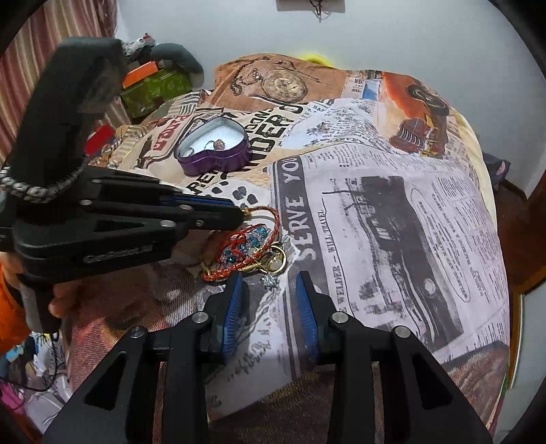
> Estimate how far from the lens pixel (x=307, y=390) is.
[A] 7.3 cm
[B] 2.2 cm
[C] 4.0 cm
A
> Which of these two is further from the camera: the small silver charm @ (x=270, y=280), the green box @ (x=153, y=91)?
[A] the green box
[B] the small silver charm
A
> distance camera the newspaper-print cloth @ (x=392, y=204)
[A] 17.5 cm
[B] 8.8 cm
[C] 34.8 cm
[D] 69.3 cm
A
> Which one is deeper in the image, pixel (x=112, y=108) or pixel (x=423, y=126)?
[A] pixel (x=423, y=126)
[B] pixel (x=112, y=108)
B
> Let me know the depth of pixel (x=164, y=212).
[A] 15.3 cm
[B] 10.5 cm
B
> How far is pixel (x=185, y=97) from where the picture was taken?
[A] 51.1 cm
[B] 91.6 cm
B
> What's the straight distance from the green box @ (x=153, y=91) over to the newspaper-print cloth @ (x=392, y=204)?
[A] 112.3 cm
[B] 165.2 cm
B
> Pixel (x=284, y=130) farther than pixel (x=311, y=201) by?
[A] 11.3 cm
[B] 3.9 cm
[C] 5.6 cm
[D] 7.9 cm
A
